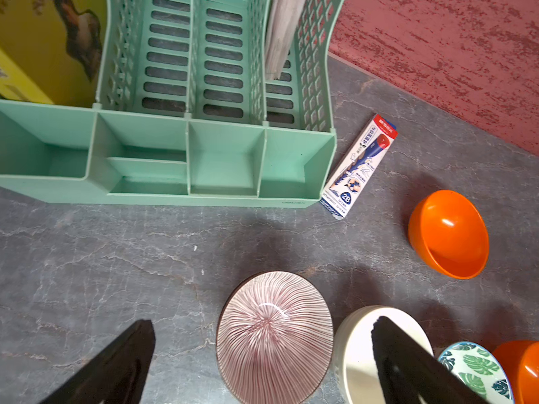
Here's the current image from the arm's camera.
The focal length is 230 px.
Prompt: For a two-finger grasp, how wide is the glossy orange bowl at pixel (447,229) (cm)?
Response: 11.9cm

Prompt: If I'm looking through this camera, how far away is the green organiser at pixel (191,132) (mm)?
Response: 232mm

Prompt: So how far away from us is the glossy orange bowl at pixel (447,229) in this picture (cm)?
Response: 34.6cm

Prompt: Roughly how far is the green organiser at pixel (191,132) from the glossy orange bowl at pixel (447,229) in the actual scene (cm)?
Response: 38.8cm

